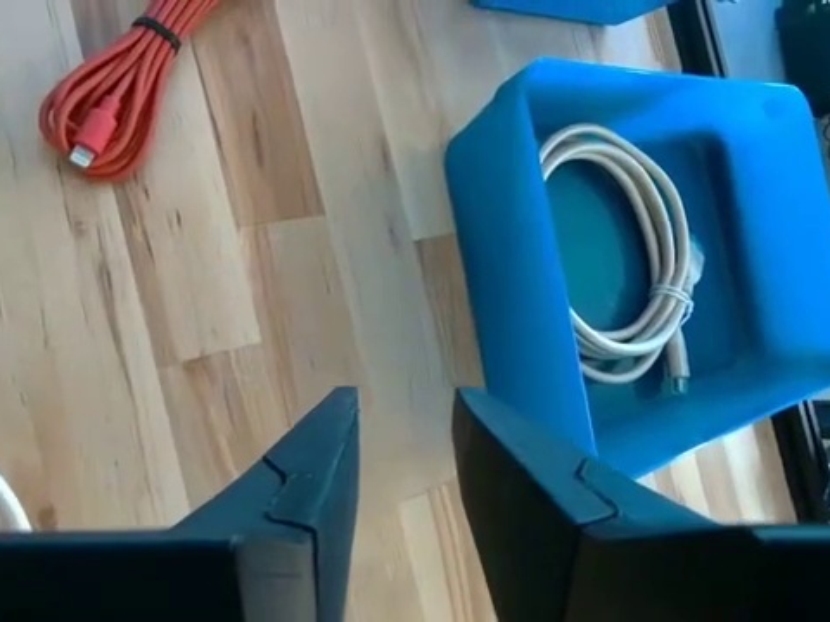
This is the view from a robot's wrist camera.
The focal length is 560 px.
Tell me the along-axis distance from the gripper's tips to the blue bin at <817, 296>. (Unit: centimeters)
24.1 centimeters
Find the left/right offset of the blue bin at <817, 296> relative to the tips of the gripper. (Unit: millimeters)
281 millimeters right
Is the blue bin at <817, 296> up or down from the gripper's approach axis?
down
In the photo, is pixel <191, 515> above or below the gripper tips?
below
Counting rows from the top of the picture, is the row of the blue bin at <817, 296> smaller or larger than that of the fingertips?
smaller
